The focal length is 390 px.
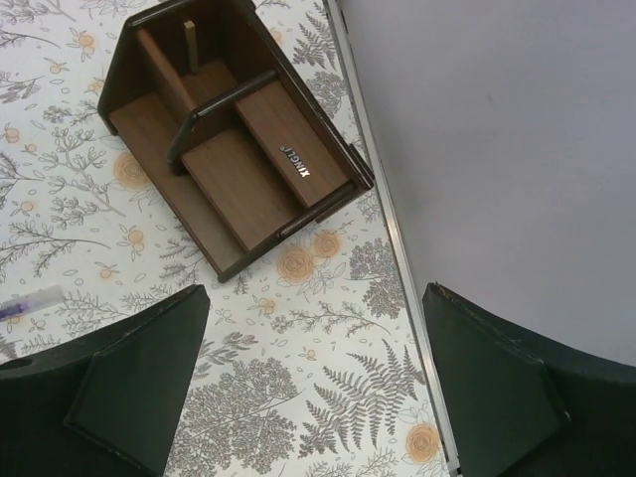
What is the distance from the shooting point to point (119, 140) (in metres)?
0.38

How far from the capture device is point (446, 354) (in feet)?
0.40

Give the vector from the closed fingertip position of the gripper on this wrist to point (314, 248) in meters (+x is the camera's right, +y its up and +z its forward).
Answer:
(-0.003, 0.013, 0.269)

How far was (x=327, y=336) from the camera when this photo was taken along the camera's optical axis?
408 millimetres

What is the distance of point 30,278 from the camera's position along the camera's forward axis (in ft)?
1.10

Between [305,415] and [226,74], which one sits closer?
[226,74]

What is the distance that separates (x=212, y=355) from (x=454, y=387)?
0.982 feet

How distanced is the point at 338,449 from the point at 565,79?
37.8cm

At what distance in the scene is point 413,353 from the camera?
17.11 inches

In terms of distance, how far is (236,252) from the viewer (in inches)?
13.66

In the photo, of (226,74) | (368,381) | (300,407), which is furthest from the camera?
(368,381)

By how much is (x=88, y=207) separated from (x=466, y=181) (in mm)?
355

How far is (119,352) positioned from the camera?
0.09 metres

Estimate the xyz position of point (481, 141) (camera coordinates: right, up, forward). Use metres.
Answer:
(0.144, 0.090, 0.344)

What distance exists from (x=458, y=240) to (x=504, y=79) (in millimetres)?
156

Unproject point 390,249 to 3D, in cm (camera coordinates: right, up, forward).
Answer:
(8.2, -0.8, 44.5)

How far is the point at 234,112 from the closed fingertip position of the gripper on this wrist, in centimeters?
19.8

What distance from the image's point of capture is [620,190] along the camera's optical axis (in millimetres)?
248

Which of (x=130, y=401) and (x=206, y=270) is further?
(x=206, y=270)

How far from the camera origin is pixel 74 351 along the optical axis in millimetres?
83

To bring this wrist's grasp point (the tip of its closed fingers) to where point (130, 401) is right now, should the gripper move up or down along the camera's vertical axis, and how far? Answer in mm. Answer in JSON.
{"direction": "down", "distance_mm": 18}

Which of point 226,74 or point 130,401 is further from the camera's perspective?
point 226,74

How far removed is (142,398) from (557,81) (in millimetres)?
314

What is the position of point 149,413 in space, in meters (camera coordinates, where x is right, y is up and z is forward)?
(-0.043, -0.044, 0.099)

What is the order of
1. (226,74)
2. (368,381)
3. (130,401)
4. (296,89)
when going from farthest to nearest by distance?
1. (368,381)
2. (226,74)
3. (296,89)
4. (130,401)

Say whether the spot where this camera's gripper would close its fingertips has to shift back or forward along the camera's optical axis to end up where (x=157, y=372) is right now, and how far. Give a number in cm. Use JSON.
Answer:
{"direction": "back", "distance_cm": 4.5}

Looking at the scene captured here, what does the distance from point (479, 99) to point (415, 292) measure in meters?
0.22
